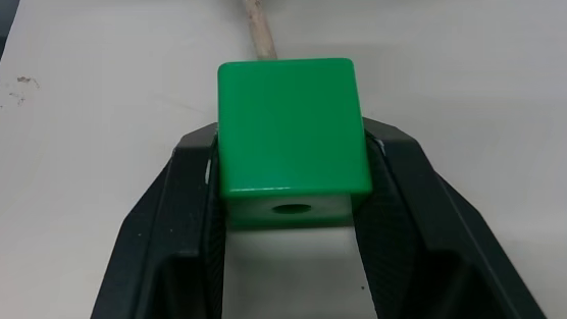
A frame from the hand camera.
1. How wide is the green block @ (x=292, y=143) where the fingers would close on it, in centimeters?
2.8 cm.
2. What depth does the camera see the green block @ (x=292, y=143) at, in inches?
3.0 in.
